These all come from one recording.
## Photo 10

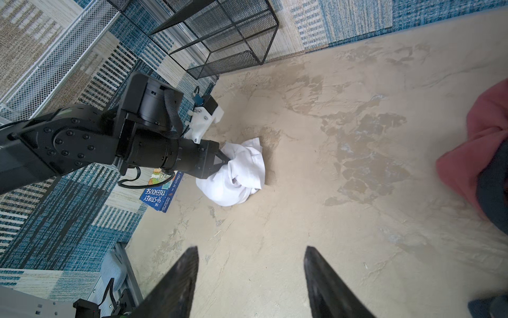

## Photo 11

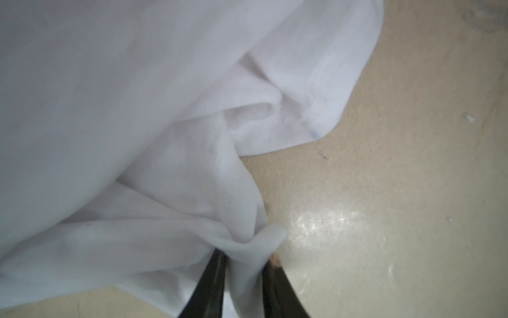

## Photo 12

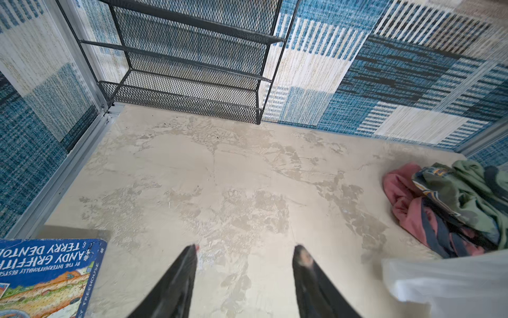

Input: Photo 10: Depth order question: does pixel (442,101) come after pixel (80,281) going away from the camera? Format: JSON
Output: {"value": false}
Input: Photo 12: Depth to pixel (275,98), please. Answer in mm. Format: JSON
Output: {"value_mm": 518}
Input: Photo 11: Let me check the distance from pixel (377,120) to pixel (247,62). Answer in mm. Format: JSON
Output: {"value_mm": 74}
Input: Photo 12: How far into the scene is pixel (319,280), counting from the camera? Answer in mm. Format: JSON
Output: {"value_mm": 68}
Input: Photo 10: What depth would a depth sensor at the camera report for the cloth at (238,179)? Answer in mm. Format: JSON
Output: {"value_mm": 364}
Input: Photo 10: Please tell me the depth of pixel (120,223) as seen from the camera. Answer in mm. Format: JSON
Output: {"value_mm": 653}
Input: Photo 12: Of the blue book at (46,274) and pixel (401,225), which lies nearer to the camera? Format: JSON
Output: {"value": "blue book at (46,274)"}
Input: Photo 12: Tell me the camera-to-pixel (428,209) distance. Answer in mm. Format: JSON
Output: {"value_mm": 392}
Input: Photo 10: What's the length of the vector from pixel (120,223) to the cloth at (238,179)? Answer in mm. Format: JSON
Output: {"value_mm": 571}
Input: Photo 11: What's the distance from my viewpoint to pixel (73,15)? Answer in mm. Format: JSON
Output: {"value_mm": 86}
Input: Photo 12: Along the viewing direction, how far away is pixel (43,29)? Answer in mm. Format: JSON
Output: {"value_mm": 333}
